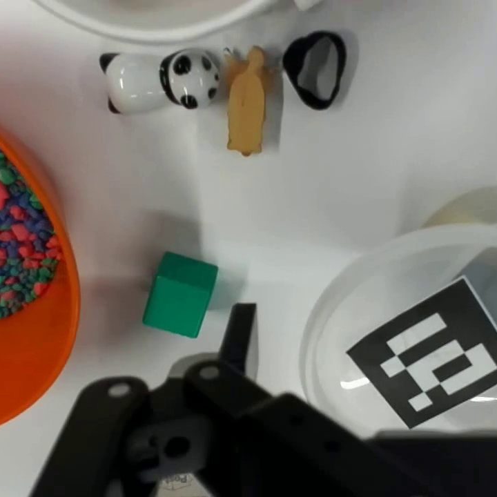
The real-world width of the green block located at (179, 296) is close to 0.03 metres.
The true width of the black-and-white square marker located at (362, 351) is 0.06 metres.
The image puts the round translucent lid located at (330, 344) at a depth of 0.22 metres.
